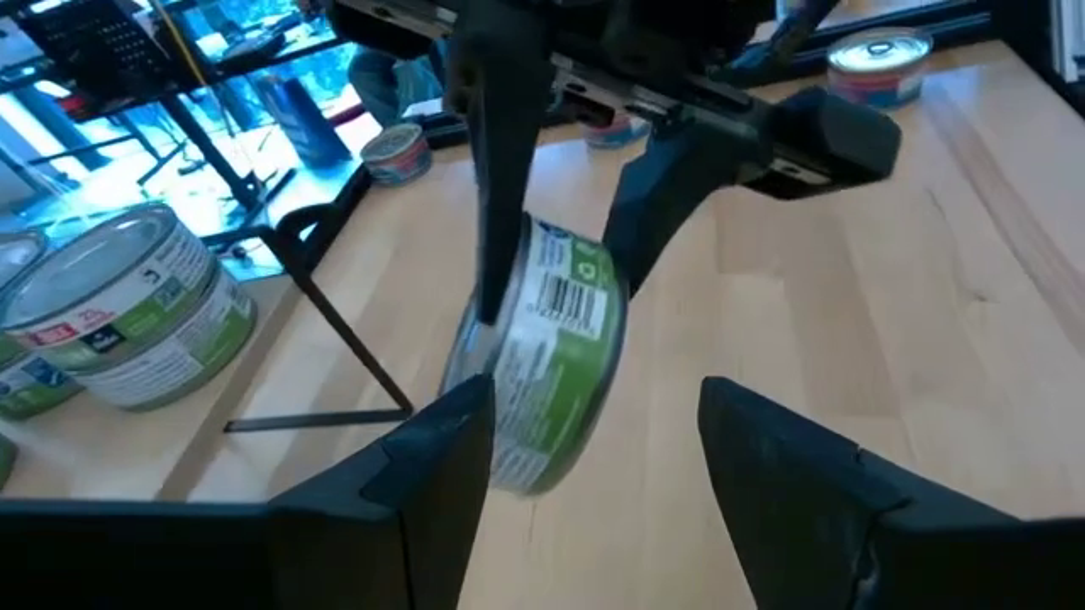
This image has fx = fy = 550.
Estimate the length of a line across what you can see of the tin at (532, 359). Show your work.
Physical size ~ 4.9 cm
Opposite edges: (459, 330), (607, 389)
Size in pixels = sqrt((607 - 459)**2 + (389 - 330)**2) = 159 px
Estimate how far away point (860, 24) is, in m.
0.607
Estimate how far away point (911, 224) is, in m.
0.398
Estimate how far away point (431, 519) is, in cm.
6.5
